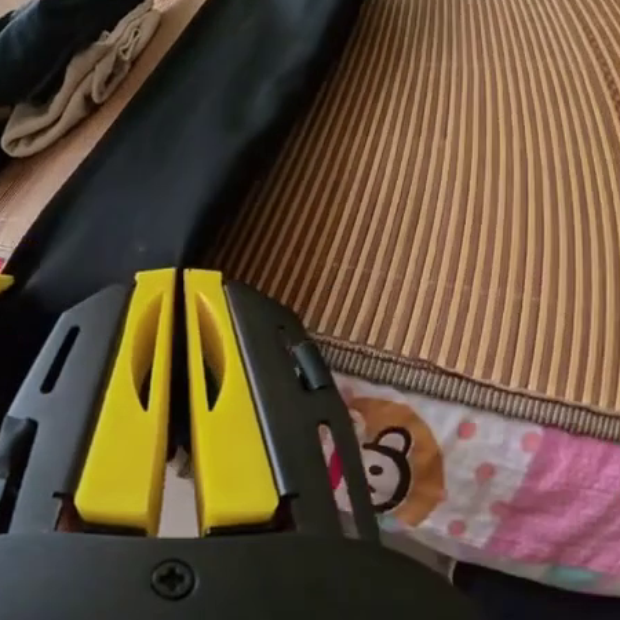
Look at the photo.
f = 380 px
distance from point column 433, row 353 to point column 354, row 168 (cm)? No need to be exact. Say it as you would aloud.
eleven centimetres
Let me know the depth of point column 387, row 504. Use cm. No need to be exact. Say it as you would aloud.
sixteen centimetres
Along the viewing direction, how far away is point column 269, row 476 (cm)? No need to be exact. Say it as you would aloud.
seven centimetres
